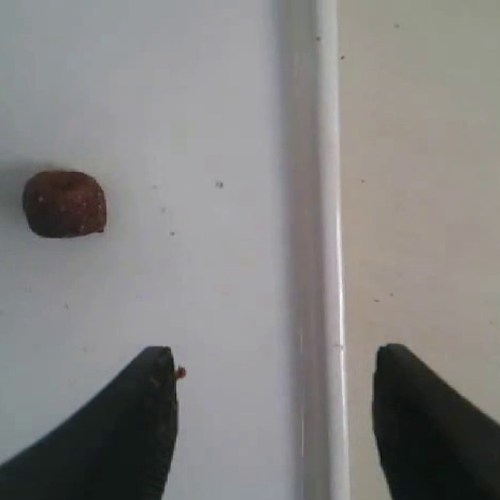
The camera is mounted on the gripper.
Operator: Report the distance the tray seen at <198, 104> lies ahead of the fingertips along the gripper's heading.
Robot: 9.0 centimetres in the pointing direction.
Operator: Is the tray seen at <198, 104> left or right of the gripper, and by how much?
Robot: Roughly 2.6 centimetres left for the tray seen at <198, 104>.
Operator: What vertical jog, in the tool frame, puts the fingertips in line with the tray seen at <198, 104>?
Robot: In the gripper frame, the vertical correction needed to align with the tray seen at <198, 104> is 5.2 centimetres up.
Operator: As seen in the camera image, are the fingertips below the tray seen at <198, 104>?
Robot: Yes.
